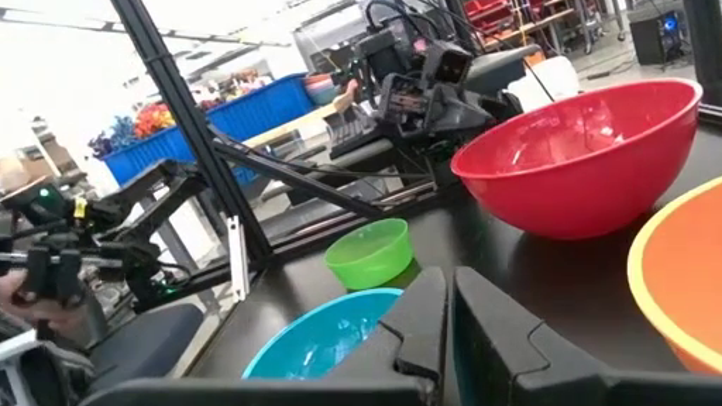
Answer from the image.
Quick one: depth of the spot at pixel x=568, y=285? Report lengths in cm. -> 41.4 cm
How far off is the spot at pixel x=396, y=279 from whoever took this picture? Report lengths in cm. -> 58.6 cm
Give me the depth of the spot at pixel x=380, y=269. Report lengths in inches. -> 23.0 in
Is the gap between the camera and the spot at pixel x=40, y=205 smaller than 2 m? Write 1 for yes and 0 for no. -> 1
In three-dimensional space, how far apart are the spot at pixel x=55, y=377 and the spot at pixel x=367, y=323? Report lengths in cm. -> 155.8 cm
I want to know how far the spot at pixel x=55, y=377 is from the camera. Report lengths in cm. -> 153.9 cm
